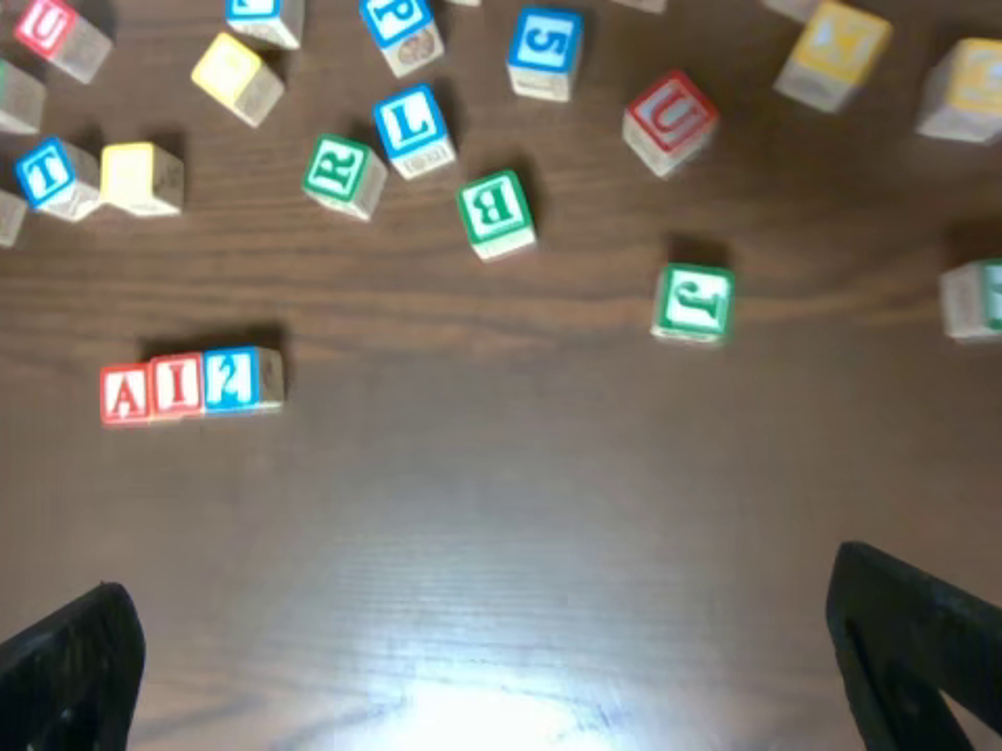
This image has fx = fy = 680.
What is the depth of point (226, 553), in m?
0.367
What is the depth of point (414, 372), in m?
0.353
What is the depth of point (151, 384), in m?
0.347
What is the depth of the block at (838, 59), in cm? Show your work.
Physical size ≈ 3.3 cm
Endpoints: (799, 38), (867, 75)
Size in pixels = sqrt((867 - 799)^2 + (75 - 38)^2) = 77 px
Distance from the camera = focal length * physical size / size in pixels = 680 * 3.3 / 77 = 29.1 cm
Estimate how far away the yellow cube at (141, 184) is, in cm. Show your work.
Physical size ≈ 3.9 cm
Endpoints: (141, 142), (141, 215)
Size in pixels = 215 - 142 = 73 px
Distance from the camera = focal length * physical size / size in pixels = 680 * 3.9 / 73 = 36.3 cm
